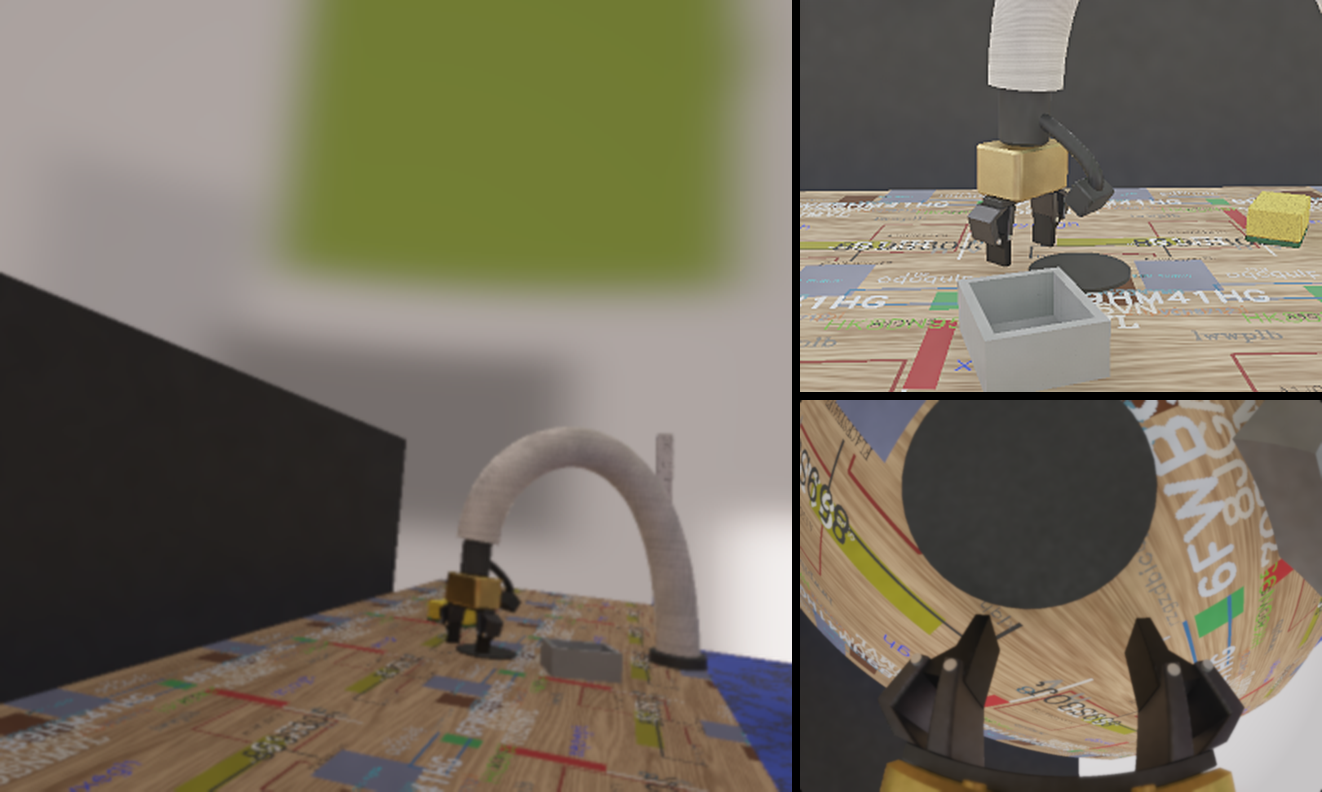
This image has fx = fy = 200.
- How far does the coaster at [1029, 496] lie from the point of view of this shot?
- around 6.0 cm
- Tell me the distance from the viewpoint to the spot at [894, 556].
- around 7.6 cm
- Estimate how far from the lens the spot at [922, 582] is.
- around 8.6 cm
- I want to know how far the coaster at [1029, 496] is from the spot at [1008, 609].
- around 5.5 cm
